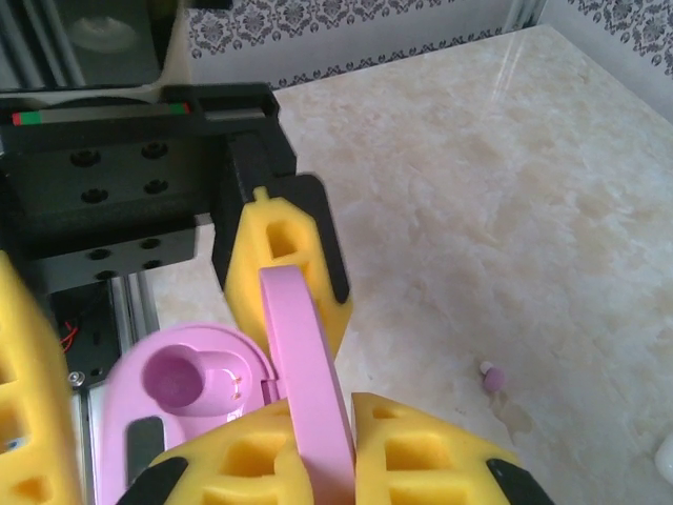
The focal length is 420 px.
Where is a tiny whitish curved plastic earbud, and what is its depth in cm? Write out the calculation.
Location: (494, 376)
Edges: (490, 363), (496, 392)
Span in the image = sqrt((496 - 490)^2 + (392 - 363)^2) = 30 px
Real span ≈ 2.6 cm
Distance = focal length * real span / span in the image = 420 * 2.6 / 30 = 36.4 cm
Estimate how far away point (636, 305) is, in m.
0.419
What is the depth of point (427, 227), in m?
0.473
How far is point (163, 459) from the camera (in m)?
0.064
